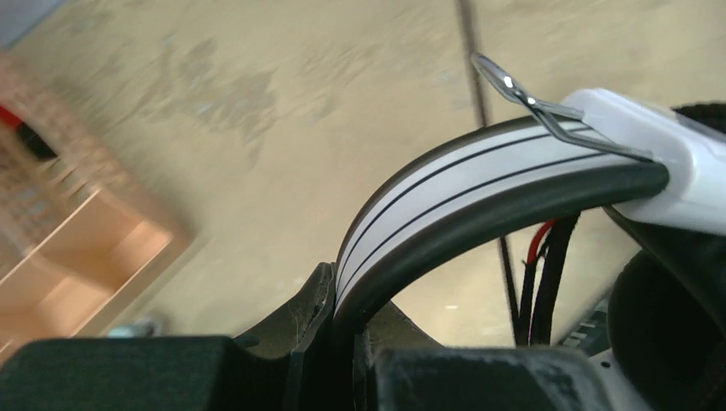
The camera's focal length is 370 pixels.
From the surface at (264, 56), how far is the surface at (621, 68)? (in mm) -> approx. 417 mm
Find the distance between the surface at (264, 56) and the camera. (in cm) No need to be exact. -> approx. 44 cm
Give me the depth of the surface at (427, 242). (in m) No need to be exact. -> approx. 0.07 m
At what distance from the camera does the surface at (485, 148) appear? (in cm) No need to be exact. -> approx. 9 cm
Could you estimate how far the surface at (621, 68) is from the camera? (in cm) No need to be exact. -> approx. 42 cm
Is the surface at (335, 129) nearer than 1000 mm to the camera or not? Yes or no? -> yes
